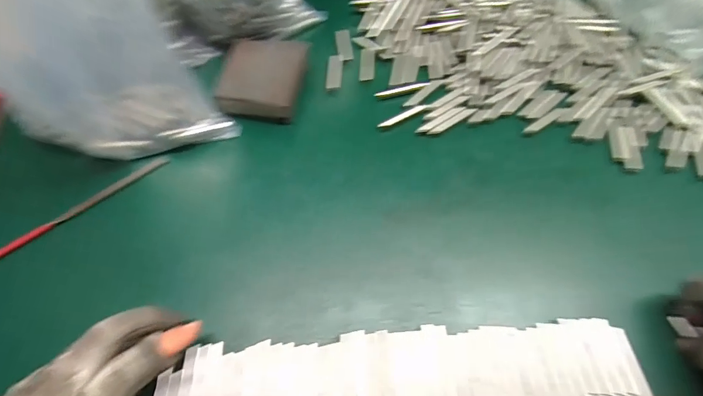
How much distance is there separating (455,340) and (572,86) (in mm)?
282

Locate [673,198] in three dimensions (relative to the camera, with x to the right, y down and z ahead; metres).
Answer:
(0.275, 0.001, 0.326)

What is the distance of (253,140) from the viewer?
35.4cm

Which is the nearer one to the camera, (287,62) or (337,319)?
(337,319)

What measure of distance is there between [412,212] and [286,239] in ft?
0.34

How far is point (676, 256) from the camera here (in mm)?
308

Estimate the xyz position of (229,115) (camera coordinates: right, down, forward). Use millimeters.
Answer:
(-112, -76, 351)

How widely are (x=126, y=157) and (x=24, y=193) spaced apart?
0.316ft

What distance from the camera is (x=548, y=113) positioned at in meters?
0.36

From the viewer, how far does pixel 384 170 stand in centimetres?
33.4

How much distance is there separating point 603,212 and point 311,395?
271 mm

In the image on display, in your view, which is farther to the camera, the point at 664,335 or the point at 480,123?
the point at 480,123

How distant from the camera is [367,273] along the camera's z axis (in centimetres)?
28.9

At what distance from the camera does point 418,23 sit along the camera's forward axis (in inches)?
16.16

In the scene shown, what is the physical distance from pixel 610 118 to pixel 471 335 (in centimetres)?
25.1

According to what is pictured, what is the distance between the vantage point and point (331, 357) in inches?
9.84

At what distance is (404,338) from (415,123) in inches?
7.66

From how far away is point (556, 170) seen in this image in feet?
1.09

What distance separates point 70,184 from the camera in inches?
13.44

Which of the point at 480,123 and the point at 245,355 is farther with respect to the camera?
the point at 480,123

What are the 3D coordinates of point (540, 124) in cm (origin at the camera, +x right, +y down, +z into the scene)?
(17.5, -6.8, 35.3)
